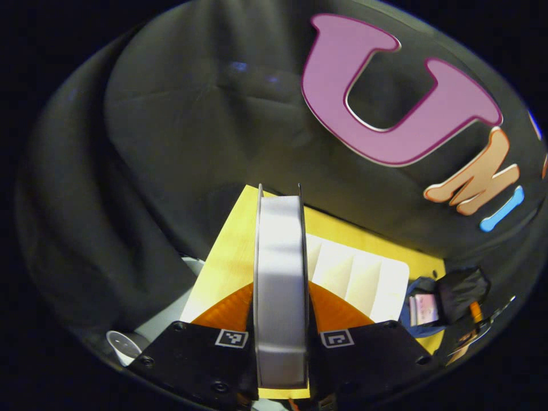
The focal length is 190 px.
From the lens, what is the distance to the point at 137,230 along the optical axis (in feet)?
1.48

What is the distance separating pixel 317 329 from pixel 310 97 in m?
0.37

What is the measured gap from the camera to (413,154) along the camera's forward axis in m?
0.22

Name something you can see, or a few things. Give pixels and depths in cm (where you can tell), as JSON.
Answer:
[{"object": "bookshelf", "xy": [363, 279]}, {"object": "book", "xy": [281, 285], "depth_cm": 10.3}]

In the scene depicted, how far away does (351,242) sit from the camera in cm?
58.8

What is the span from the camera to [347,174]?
0.41 meters

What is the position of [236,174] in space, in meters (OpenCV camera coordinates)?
(-0.110, -0.102, 0.521)

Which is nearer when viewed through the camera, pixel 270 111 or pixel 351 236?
pixel 270 111

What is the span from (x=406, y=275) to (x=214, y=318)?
0.47 meters

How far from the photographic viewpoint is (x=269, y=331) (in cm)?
8.3

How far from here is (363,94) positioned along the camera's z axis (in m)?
0.23

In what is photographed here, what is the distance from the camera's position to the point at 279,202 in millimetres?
141

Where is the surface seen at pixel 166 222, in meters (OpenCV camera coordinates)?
(-0.360, 0.061, 0.533)

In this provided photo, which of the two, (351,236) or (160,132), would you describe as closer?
(160,132)

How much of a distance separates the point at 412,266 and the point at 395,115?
2.375 ft

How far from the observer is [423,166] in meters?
0.28

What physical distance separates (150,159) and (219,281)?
1.187ft

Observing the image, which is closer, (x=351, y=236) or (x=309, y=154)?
(x=309, y=154)
